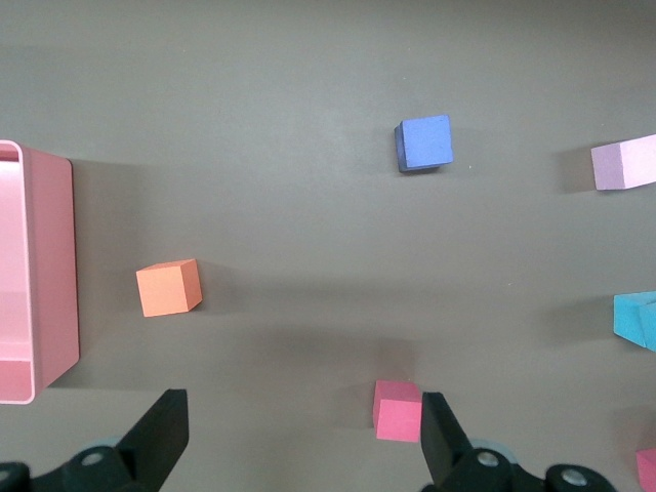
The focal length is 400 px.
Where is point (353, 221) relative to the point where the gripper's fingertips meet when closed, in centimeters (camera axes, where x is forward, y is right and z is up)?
(39.7, 4.1, 10.2)

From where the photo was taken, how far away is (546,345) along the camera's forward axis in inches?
22.97

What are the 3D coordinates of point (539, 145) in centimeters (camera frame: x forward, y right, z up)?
(54.9, 29.0, 14.7)

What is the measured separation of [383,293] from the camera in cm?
57.4

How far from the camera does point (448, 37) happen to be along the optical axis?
0.53 meters

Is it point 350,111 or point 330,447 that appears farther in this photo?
point 330,447

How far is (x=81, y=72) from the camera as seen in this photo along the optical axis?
0.54 meters

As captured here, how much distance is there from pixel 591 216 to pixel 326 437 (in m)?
0.50

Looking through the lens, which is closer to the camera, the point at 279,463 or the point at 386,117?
the point at 386,117

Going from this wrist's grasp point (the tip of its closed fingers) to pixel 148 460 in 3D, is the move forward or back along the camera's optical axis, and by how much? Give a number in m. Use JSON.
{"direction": "back", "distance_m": 0.046}

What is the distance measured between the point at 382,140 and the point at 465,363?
345mm

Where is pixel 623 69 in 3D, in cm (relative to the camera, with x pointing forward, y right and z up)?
(53.7, 39.9, 24.7)

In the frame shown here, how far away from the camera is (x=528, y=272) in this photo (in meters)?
0.57

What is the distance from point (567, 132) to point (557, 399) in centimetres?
39.1

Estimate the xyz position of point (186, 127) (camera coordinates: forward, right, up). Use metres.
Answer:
(0.547, -0.201, 0.170)

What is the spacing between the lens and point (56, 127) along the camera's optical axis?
1.794 ft

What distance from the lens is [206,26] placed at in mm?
531

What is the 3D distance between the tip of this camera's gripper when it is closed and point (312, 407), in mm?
464

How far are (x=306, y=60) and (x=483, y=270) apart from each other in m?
0.38

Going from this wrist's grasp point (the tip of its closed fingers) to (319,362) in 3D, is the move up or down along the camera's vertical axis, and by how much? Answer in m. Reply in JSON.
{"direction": "down", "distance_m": 0.103}

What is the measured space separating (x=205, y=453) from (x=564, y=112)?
0.72 metres

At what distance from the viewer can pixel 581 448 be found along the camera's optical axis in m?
0.60

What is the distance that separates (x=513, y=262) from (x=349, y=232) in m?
0.24

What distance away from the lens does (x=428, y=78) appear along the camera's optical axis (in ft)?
1.77

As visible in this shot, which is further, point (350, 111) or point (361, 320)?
point (361, 320)
